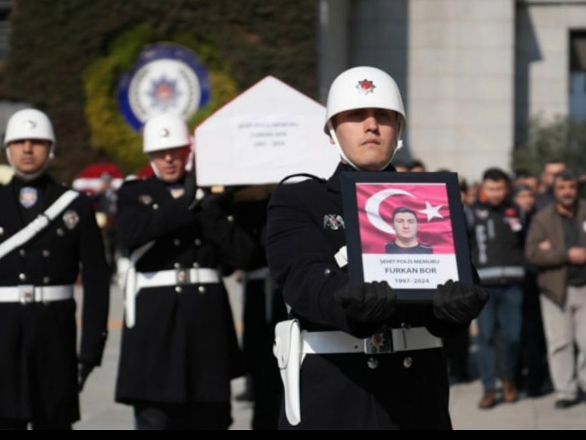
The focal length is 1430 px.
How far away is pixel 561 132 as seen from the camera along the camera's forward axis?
36375mm

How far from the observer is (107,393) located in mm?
12050

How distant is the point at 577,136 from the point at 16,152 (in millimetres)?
29954

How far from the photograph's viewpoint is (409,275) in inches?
161

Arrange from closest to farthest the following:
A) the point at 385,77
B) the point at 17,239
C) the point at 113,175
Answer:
the point at 385,77
the point at 17,239
the point at 113,175

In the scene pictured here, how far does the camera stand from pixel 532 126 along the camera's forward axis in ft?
122

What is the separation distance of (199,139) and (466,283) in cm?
394

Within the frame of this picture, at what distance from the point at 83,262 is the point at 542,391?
6223mm

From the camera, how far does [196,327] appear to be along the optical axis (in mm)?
7930

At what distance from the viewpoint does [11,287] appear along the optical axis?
724 centimetres

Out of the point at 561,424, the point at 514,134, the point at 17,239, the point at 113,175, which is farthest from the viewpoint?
the point at 514,134

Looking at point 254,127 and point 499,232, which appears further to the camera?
point 499,232

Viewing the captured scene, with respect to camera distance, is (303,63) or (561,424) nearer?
(561,424)

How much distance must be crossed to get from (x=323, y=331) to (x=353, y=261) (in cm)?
48

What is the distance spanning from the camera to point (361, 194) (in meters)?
4.27

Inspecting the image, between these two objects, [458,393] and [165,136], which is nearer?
[165,136]

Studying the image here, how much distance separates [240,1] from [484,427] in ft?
73.3

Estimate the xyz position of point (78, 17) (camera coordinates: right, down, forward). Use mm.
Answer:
(-4736, -4465, 31782)

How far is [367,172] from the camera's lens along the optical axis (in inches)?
170

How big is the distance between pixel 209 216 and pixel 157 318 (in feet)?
2.10

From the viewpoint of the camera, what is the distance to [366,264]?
4109 millimetres

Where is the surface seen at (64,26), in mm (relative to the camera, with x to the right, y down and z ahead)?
(-5041, -4269, 31758)

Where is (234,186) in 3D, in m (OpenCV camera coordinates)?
(-0.32, -0.18, 7.86)
